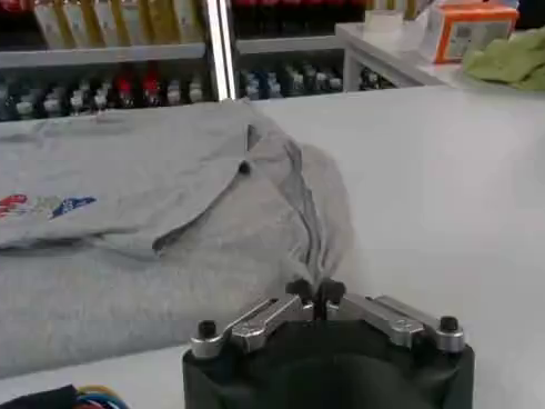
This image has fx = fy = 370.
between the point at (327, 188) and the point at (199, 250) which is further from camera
The point at (327, 188)
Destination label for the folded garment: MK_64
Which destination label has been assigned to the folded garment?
MK_64
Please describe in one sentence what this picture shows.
A robotic gripper is positioned at the edge of a grey garment lying on a white table, with shelves of bottles in the background.
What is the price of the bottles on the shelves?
The price of the bottles cannot be determined from the photo.
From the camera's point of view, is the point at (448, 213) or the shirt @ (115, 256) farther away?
The point at (448, 213)
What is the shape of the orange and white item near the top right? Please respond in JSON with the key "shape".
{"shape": "box-shaped"}
